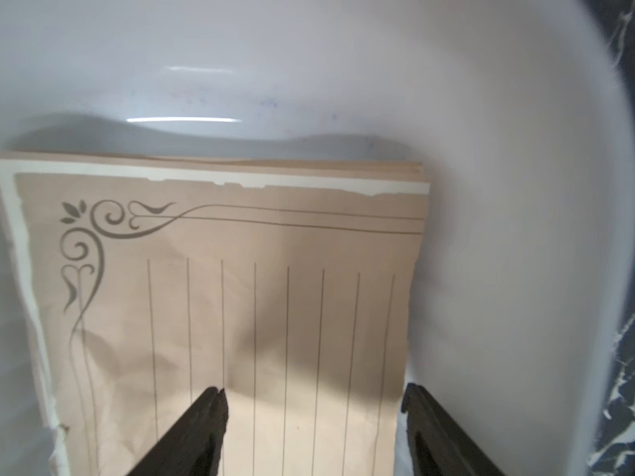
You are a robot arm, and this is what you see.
In image terms, is the tan ruled stationery paper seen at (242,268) left of the end effector? Return a boolean.
True
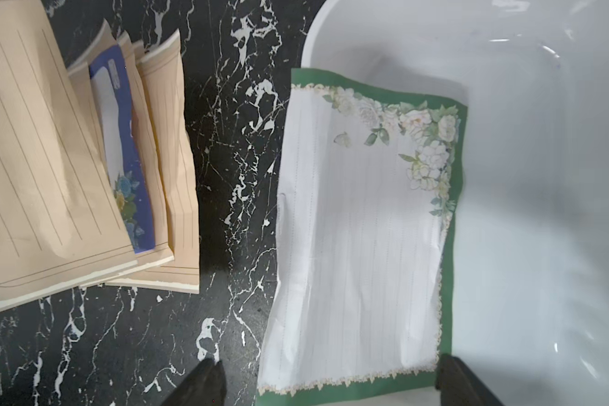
In image terms, is the blue-floral sheet seen at (119,142) left of the end effector? Return a boolean.
True
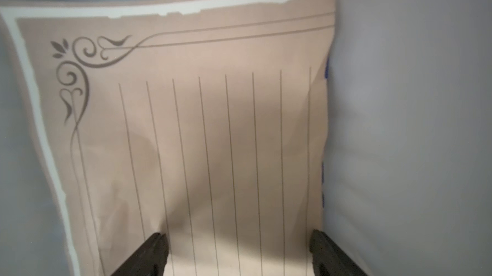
In image terms, is the sheet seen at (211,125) left of the end effector? Return a boolean.
True
